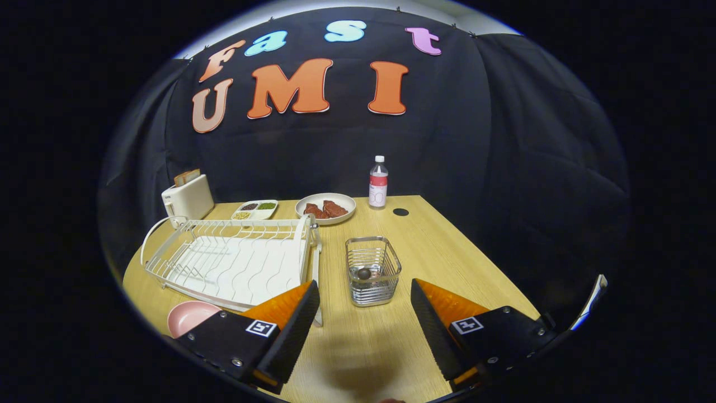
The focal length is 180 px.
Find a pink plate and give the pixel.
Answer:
(191, 317)

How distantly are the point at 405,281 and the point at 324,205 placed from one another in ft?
1.269

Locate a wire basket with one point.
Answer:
(372,271)

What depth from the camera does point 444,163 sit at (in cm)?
72.9

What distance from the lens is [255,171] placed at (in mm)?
663

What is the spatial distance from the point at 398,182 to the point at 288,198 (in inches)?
18.92

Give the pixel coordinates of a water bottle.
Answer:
[377, 183]

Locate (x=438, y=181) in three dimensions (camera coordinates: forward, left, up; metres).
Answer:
(0.771, -0.346, 0.146)

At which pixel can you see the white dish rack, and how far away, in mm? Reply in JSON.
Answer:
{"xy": [232, 259], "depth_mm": 327}

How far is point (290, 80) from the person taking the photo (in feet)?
1.595

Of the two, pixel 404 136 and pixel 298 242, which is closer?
pixel 298 242

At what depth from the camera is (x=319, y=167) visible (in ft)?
2.278

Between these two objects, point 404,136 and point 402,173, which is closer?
point 404,136

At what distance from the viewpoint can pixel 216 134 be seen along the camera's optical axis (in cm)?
54.4

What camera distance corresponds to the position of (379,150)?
27.23 inches

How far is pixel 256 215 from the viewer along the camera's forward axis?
51.4 centimetres

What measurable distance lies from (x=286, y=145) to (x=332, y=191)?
0.291m

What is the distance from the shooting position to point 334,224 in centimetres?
51.2

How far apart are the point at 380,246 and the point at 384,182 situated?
12.00 inches

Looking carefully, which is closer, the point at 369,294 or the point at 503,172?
the point at 369,294

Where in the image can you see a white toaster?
(187, 200)

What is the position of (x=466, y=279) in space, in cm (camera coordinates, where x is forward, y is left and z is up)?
(30.6, -21.4, -16.5)
